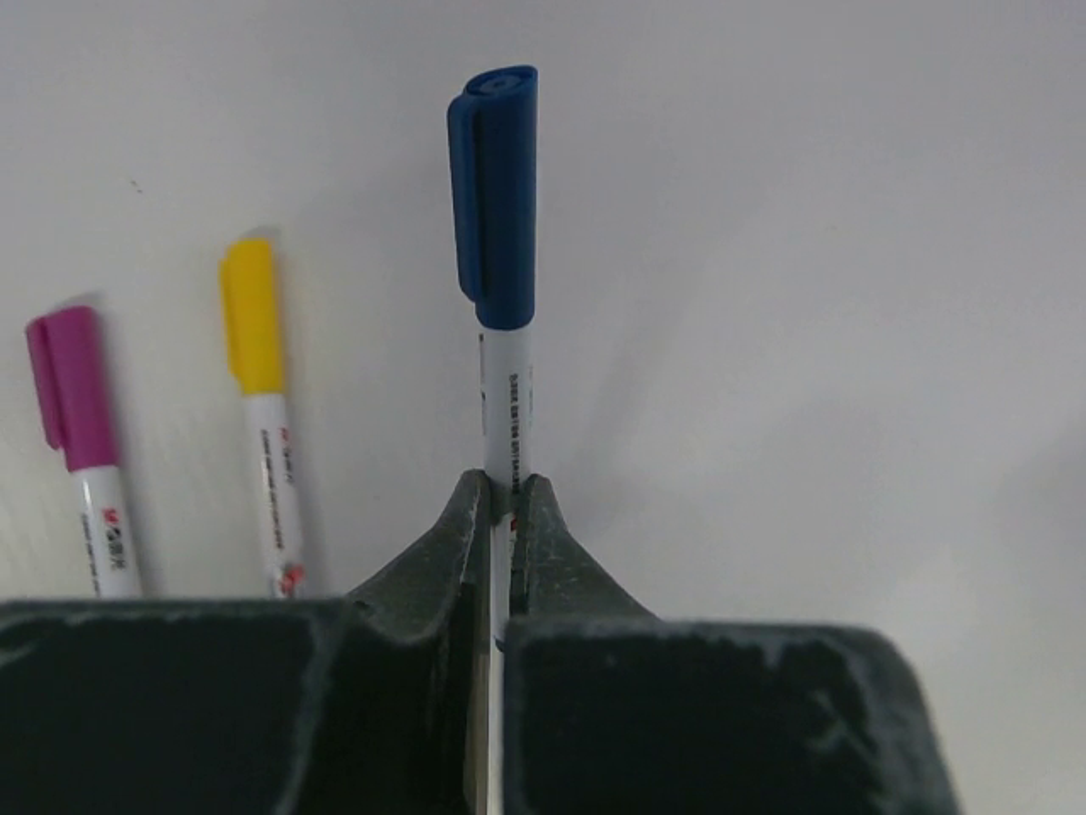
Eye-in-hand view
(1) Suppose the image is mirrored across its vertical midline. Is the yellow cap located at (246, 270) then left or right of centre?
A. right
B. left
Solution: A.
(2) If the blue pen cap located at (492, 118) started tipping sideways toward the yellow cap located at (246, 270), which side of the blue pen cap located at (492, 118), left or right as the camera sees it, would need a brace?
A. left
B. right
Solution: A.
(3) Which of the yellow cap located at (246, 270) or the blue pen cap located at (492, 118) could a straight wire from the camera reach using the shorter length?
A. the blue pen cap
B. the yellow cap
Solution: A.
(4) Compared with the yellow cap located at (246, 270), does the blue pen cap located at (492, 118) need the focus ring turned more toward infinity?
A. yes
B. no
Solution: B.
